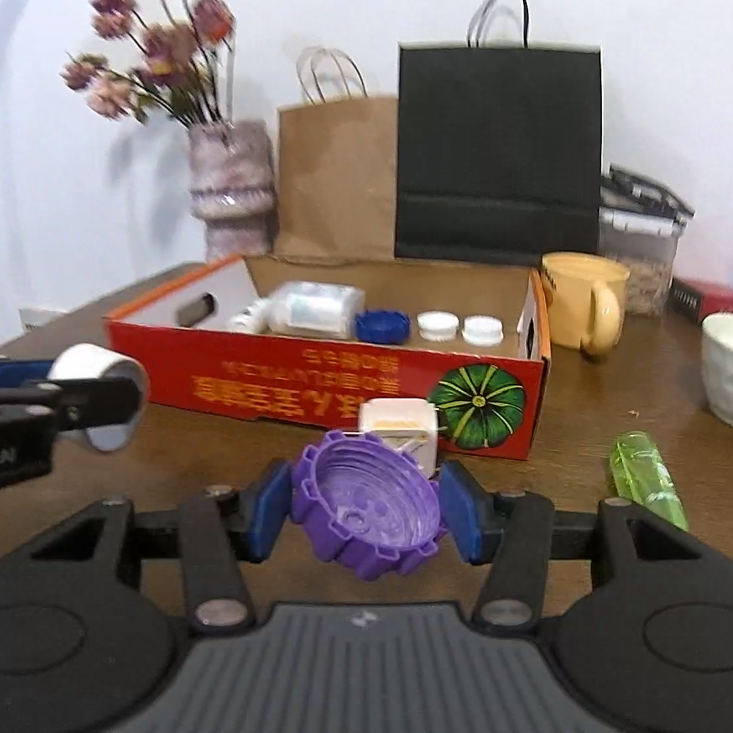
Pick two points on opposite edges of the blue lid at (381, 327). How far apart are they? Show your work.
Real span ≈ 5.3 cm
Edge pixels: (354, 327), (410, 327)
Span in pixels = 410 − 354 = 56 px
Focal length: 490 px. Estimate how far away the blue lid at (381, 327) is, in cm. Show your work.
Distance = focal length × real span / span in pixels = 490 × 5.3 / 56 = 46.4 cm
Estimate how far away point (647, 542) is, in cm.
7.5
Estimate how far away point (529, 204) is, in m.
0.53
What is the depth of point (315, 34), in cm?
63.5
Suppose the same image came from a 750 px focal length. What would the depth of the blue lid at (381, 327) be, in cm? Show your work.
Distance = focal length × real span / span in pixels = 750 × 5.3 / 56 = 71.0 cm
